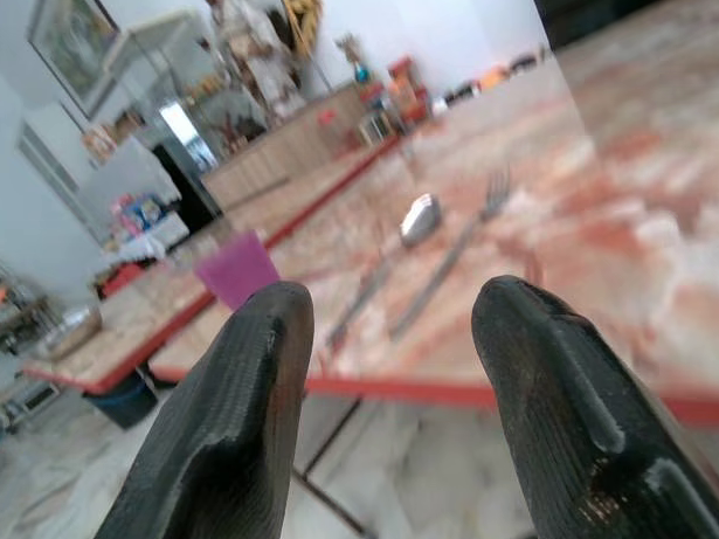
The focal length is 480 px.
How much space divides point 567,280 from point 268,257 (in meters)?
0.304

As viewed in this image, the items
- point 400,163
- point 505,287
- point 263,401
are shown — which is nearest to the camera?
point 263,401

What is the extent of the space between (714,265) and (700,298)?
0.079ft

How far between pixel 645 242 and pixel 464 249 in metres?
0.131

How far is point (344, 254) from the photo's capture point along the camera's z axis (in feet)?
1.695

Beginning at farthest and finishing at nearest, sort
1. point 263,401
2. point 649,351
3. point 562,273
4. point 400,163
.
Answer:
1. point 400,163
2. point 562,273
3. point 649,351
4. point 263,401

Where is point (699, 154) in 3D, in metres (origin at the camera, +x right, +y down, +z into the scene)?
(0.222, -0.075, 0.305)

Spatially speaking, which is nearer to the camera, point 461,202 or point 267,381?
point 267,381

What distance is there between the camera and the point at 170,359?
0.520 m

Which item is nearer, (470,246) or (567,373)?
(567,373)

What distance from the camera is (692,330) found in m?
0.185

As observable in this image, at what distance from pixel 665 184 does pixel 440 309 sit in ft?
0.529

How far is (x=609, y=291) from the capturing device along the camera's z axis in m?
0.230

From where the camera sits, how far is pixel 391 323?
318 mm

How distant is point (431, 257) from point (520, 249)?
8.3 centimetres

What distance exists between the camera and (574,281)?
0.825 feet

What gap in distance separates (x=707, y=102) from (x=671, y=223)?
20.2 cm

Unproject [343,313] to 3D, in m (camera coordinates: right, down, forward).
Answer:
(-0.013, 0.035, 0.376)

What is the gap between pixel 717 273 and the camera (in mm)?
206

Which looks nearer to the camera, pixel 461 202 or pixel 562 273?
pixel 562 273

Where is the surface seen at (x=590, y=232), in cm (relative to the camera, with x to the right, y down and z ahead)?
(14.1, -2.3, 28.6)

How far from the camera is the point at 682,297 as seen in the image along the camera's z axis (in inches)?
8.01

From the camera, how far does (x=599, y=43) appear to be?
0.895m
